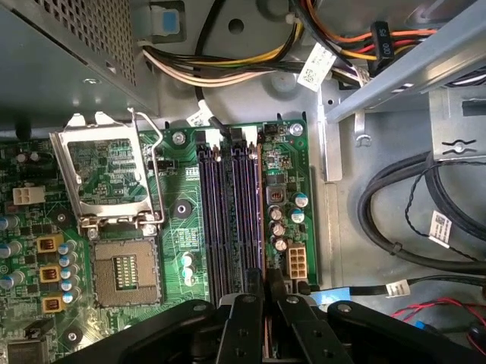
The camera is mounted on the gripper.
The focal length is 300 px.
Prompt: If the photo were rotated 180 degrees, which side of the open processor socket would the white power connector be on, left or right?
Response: left

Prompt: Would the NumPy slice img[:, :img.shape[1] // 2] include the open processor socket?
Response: yes

